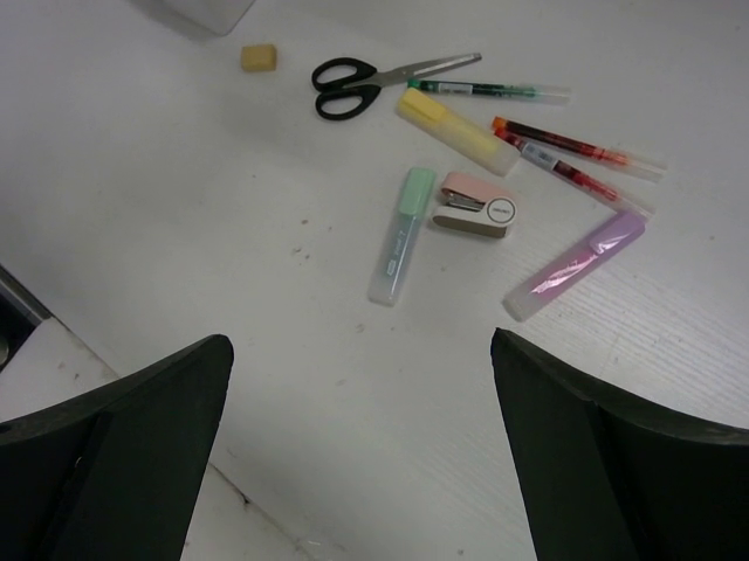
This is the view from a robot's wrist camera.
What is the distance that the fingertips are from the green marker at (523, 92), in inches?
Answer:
13.2 inches
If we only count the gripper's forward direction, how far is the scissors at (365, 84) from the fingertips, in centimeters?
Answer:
33.5 centimeters
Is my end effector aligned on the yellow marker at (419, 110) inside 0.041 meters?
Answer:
no
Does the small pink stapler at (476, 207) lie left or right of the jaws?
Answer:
right
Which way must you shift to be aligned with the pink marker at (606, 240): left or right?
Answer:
right
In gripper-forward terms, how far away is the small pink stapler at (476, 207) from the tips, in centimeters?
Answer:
19.9 centimeters
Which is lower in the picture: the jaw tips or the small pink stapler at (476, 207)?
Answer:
the jaw tips
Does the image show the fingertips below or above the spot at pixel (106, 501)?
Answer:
above
